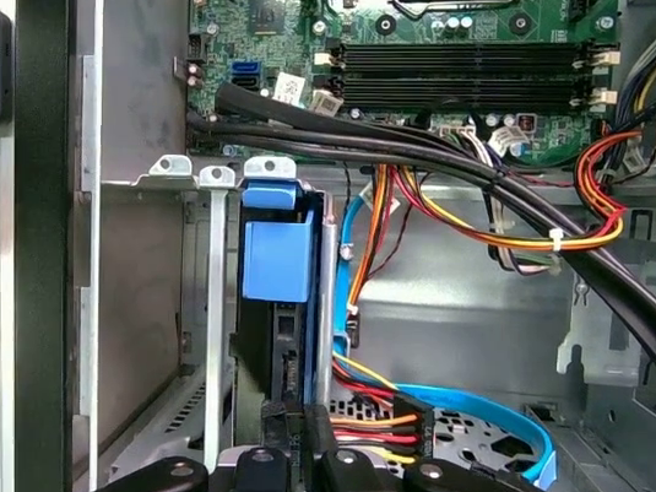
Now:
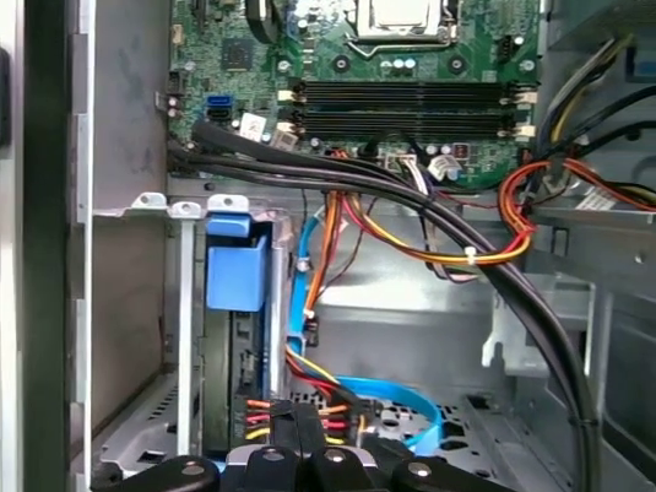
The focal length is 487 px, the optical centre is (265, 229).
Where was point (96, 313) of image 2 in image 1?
[104, 303]
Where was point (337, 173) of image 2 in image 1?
[389, 143]
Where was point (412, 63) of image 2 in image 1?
[469, 22]
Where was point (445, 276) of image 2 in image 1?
[512, 267]
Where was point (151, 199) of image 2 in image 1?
[173, 163]
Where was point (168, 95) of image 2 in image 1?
[188, 61]
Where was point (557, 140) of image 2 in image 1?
[641, 109]
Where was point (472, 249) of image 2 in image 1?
[558, 232]
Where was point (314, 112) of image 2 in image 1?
[355, 79]
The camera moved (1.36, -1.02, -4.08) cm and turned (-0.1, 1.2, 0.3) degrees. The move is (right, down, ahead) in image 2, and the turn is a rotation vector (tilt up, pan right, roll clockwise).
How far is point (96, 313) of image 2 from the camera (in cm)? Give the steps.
Same point in image 1: (104, 303)
Lens distortion: small
With the camera's turn undone = (104, 303) rotated by (0.1, -1.2, -0.3) degrees = (93, 304)
Parallax in y = 304 - 313 = -9 px, too small to triangulate
Depth by eye ~ 25.7 cm
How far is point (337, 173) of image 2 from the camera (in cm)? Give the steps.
Same point in image 1: (389, 143)
Lens distortion: small
With the camera's turn undone = (389, 143) rotated by (0.1, -1.2, -0.3) degrees = (378, 142)
Parallax in x = 378 - 337 = 41 px
Pixels from centre = 378 - 265 = 113 px
Depth = (focal length * move right - pixels from centre * move ahead) / parallax = (487 * 1.36 - 113 * (-4.08)) / 41 = (662.32 - (-461.04)) / 41 = 1123.36 / 41 = 27.4 cm
